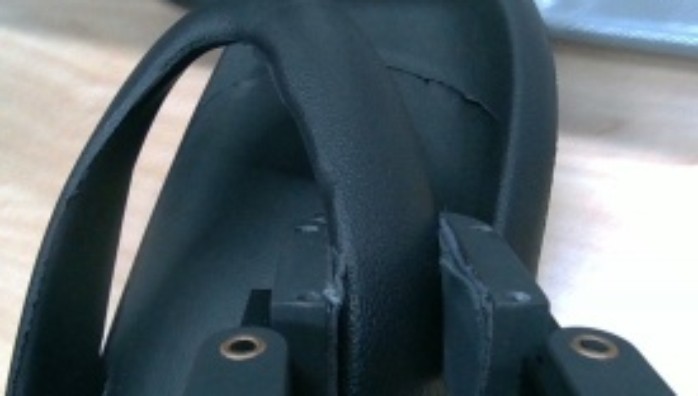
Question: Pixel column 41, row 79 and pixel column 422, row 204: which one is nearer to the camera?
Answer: pixel column 422, row 204

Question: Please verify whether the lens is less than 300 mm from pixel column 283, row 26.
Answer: yes

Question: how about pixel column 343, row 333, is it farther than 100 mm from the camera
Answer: no

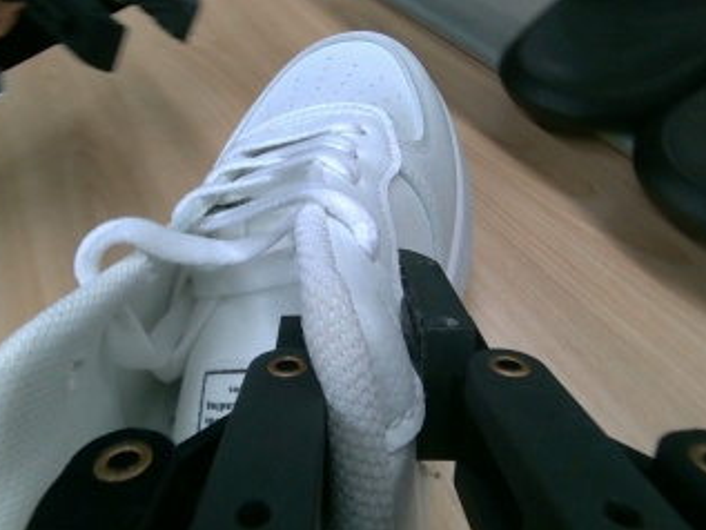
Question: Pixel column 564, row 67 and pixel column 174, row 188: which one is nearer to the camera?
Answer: pixel column 564, row 67

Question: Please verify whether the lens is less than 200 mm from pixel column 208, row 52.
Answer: no

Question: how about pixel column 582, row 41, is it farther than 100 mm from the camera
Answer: yes

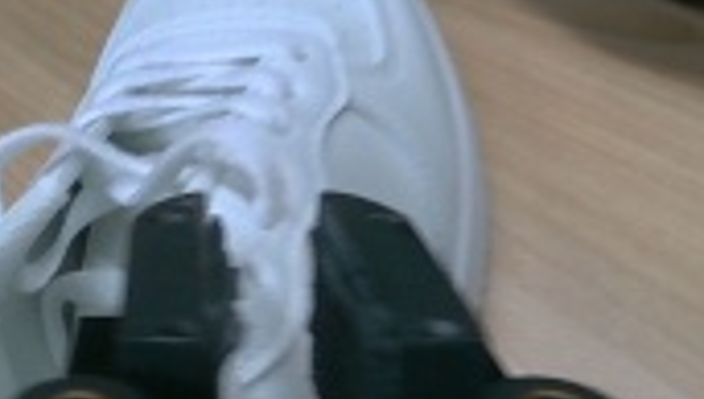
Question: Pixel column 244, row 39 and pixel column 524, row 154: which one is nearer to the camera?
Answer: pixel column 244, row 39

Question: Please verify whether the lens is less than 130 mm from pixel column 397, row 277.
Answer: yes

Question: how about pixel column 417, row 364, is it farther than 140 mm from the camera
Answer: no

